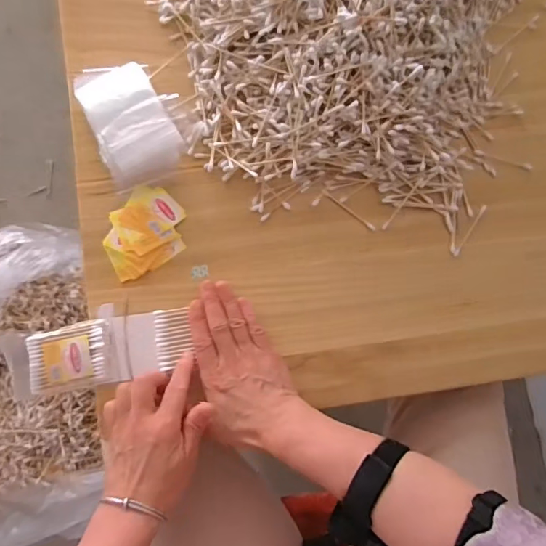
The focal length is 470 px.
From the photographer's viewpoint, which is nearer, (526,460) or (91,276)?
(91,276)

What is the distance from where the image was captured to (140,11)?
0.499 metres

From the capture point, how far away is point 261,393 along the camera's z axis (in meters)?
0.426

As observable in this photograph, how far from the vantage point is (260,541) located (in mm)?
445

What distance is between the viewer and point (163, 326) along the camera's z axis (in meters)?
0.452

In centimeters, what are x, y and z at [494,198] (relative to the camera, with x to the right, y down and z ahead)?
(23.5, -7.9, 50.4)

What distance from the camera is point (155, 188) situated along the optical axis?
0.472 m

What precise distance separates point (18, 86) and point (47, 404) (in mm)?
688

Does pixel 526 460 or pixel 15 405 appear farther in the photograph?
pixel 526 460

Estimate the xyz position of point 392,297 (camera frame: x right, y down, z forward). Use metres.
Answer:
(0.121, 0.025, 0.480)

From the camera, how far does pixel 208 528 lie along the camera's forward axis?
0.439m

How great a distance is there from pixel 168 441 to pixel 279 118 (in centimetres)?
32.1

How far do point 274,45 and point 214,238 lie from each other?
204 mm

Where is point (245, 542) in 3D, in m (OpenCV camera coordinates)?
(-0.026, 0.254, 0.441)

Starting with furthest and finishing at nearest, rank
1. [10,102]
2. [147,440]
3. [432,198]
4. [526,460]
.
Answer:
1. [10,102]
2. [526,460]
3. [432,198]
4. [147,440]

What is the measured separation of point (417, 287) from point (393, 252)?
0.142ft

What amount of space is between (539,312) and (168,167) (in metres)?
0.399

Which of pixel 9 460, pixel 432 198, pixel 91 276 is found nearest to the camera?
pixel 91 276

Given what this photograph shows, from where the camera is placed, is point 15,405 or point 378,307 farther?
point 15,405

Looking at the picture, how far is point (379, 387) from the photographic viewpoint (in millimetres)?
460

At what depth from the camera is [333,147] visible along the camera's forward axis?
481 millimetres

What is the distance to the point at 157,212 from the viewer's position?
46.4 centimetres

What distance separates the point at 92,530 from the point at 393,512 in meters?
0.236
